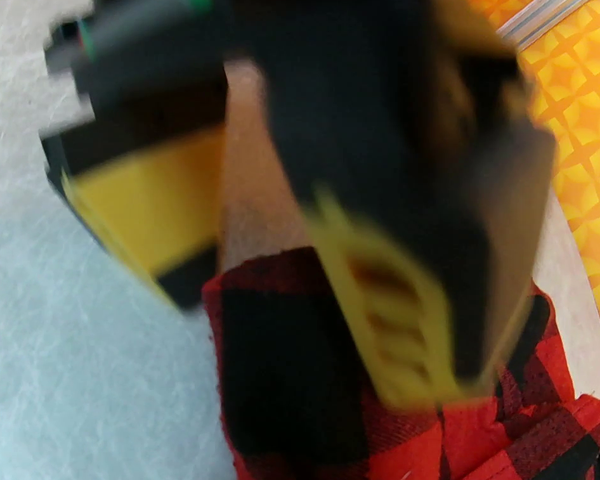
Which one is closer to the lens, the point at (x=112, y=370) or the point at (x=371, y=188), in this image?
point at (x=371, y=188)
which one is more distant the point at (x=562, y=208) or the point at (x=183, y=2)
point at (x=562, y=208)
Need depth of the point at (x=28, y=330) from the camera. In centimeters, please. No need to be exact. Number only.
12
